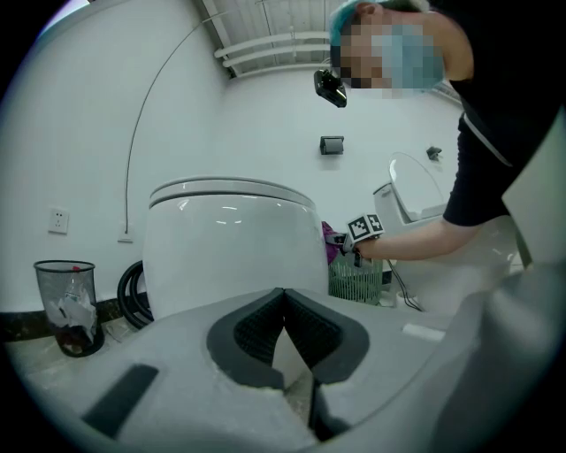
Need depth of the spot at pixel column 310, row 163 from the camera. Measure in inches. 37.2in
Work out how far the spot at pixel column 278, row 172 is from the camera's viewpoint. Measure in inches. 38.6in
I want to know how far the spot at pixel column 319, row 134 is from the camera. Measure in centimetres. 95.5cm
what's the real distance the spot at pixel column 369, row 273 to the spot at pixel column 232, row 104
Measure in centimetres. 197.3cm
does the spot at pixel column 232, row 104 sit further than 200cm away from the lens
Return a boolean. False
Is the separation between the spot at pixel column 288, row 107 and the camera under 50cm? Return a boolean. False
